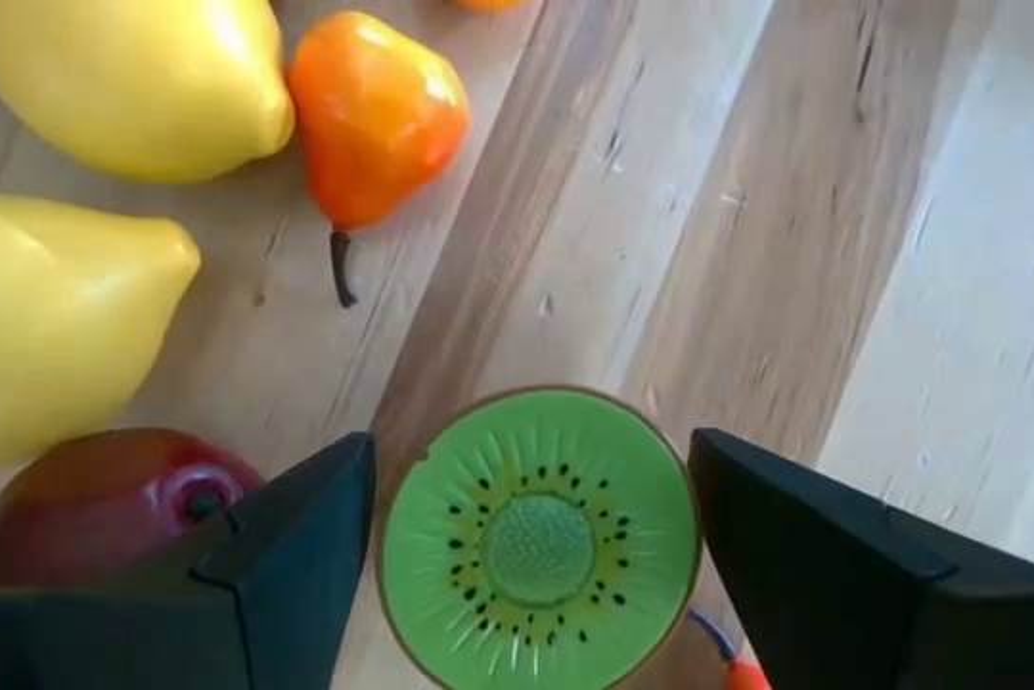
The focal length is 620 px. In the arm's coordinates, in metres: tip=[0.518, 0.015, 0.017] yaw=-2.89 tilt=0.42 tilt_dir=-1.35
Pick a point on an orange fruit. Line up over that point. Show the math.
Orange fruit: pixel (374, 106)
Going straight down, the gripper lands at: (544, 449)
Gap right in the image ≈ -0.029 m
Gap up in the image ≈ 0.056 m
Image right, in the arm's axes = (cos(yaw), sin(yaw)) = (cos(-2.89), sin(-2.89)) = (-0.969, -0.249)
Image up, in the arm's axes = (-sin(yaw), cos(yaw)) = (0.249, -0.969)
Move = gap right × image right + gap up × image up = -0.029 × (-0.969, -0.249) + 0.056 × (0.249, -0.969) = (0.042, -0.047) m
Target = tip + move = (0.518, 0.015) + (0.042, -0.047) = (0.560, -0.032) m
Length of the move = √(0.042² + (-0.047)²) = 0.063 m
Lined up before moving (within 0.02 m)? 0.063 ≥ 0.02, so no
